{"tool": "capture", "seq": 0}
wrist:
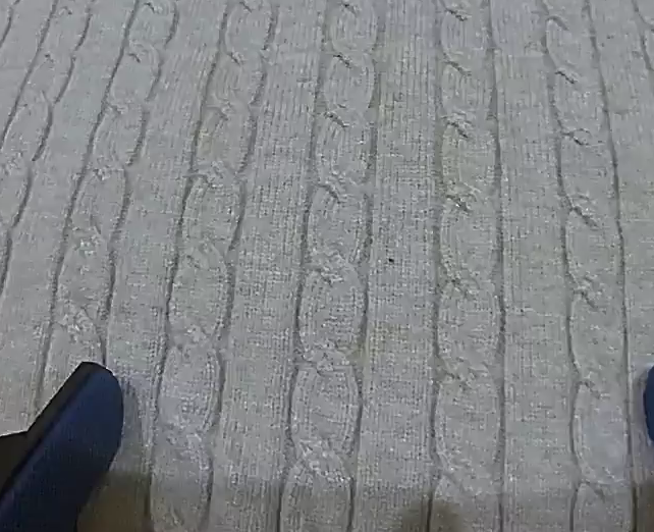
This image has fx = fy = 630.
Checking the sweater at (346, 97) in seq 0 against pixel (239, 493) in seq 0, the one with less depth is pixel (239, 493) in seq 0.
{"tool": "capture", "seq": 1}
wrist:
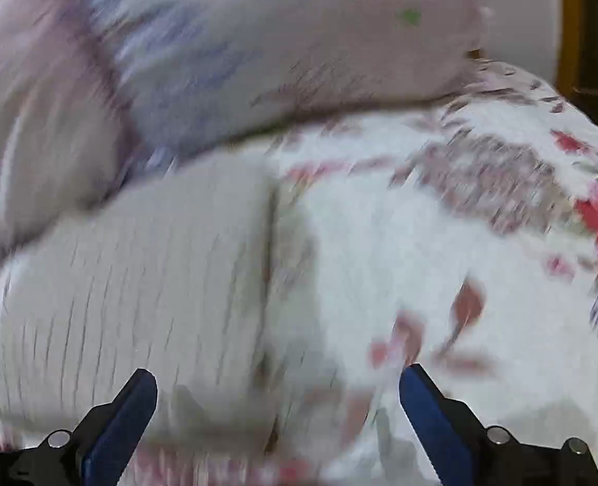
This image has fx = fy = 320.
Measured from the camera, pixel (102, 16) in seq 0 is 169 mm away.
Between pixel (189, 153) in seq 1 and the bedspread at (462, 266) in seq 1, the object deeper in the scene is pixel (189, 153) in seq 1.
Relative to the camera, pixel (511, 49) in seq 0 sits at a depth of 148 mm.
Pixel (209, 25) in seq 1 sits 237 mm from the camera.
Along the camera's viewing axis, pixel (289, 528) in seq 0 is 114 mm out.
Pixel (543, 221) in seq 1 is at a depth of 198 mm.
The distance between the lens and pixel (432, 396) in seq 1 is 85 mm.
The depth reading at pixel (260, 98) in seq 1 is 303 mm.
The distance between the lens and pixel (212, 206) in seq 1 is 271 mm.
